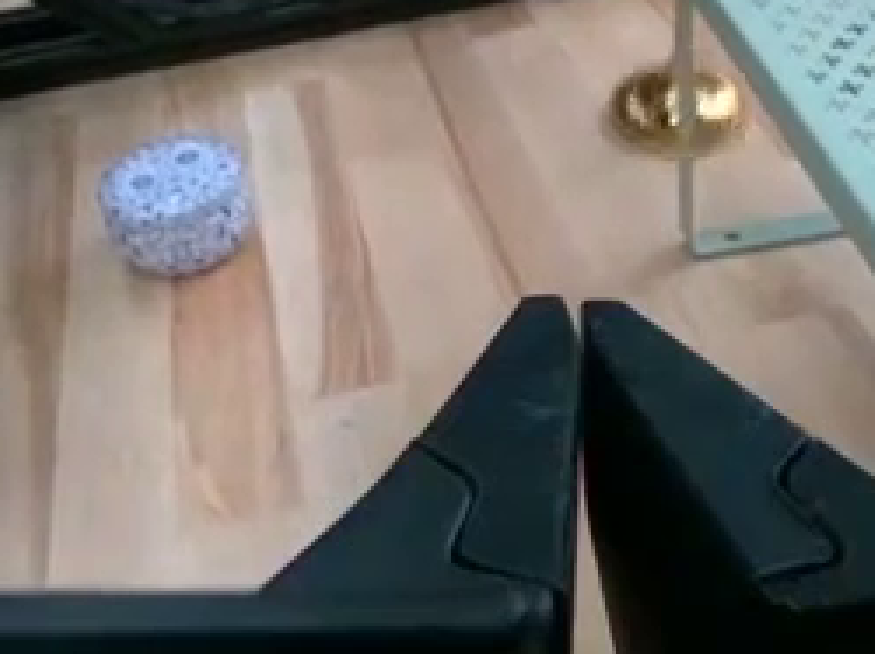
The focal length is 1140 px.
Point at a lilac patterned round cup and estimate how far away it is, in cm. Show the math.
Position in the image: (169, 194)
Edge pixels: (109, 229), (245, 184)
Size in the image = √((245 - 109)² + (229 - 184)²) = 143 px
Physical size ≈ 6.0 cm
Distance = focal length · physical size / size in the image = 1140 · 6.0 / 143 = 47.8 cm
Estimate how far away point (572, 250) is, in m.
0.490
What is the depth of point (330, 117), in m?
0.592
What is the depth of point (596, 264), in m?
0.482
